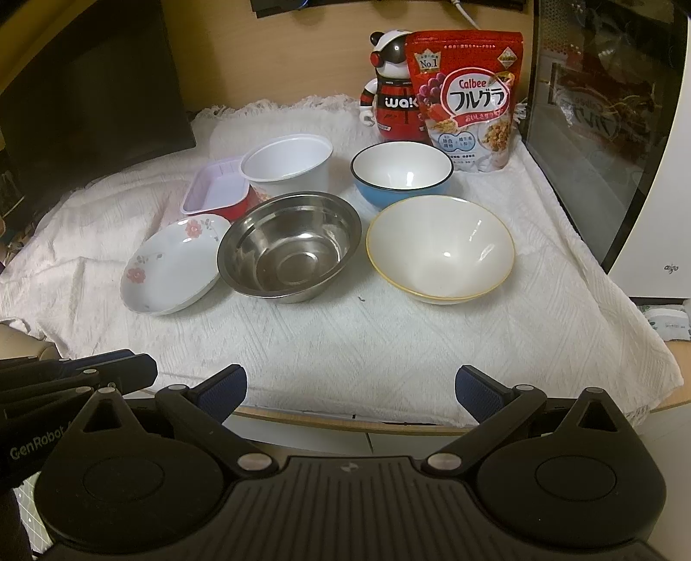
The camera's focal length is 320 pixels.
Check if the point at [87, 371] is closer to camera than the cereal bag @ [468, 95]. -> Yes
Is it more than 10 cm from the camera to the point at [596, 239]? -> Yes
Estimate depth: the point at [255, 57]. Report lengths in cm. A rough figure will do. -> 52
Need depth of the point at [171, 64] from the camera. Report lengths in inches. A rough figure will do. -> 16
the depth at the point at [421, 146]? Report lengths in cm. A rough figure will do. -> 45
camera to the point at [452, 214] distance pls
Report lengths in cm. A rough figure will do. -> 37
